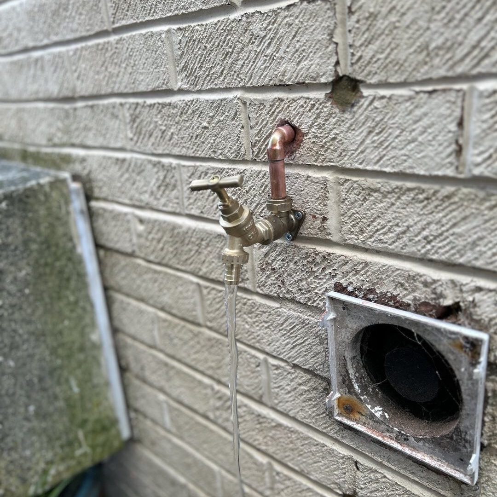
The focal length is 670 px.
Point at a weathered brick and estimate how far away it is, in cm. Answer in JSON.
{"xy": [367, 131], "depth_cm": 62.2}
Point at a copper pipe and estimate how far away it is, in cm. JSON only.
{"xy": [278, 159], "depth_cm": 66.8}
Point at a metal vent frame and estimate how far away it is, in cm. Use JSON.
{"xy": [376, 417], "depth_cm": 69.5}
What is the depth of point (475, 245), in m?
0.585
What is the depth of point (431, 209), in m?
0.602
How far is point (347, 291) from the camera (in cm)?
68.2
